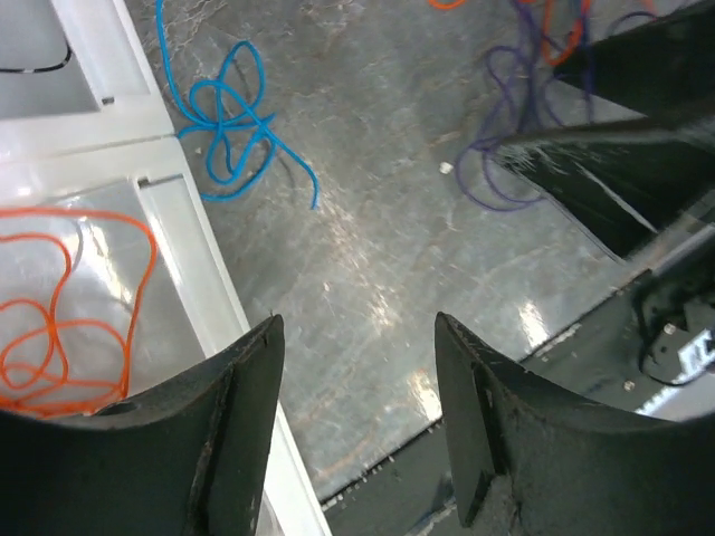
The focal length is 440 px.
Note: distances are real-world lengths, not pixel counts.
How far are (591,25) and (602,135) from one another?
5.98 inches

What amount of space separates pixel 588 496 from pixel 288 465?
0.190 metres

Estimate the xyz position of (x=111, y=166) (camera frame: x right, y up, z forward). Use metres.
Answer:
(-0.085, 0.034, 0.146)

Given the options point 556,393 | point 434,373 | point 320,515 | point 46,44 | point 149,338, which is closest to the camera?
point 556,393

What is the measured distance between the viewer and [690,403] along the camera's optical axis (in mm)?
394

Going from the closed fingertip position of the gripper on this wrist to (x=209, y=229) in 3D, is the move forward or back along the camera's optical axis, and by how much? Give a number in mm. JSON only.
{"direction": "forward", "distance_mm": 38}

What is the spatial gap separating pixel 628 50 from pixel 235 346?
0.245 meters

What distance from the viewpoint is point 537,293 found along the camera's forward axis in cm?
30.3

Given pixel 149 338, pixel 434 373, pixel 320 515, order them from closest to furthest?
pixel 149 338, pixel 320 515, pixel 434 373

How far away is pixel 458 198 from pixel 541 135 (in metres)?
0.076

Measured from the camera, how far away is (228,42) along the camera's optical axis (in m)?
0.202

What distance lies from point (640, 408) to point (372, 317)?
10.54 inches

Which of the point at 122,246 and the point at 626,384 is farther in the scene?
the point at 626,384

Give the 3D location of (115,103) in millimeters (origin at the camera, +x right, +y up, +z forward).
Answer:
(-87, 58, 152)

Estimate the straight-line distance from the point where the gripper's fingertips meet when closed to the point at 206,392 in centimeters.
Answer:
7.2

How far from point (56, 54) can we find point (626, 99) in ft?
0.919

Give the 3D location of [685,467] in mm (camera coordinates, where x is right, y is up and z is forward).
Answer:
(29, -18, 39)

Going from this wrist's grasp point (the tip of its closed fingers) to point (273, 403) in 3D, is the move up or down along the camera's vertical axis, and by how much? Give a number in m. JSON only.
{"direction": "down", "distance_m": 0.021}

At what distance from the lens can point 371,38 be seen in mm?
225

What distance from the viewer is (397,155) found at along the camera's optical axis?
0.244 meters

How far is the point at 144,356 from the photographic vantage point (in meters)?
0.213

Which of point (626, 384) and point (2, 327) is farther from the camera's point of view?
point (626, 384)

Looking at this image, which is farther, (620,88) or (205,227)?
(620,88)

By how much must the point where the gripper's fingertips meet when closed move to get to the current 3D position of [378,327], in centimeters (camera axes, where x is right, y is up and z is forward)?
(1.1, -1.6, 11.4)

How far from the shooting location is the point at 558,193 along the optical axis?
7.94 inches

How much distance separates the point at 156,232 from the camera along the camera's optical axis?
16.8cm

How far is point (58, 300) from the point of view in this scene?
0.641 ft
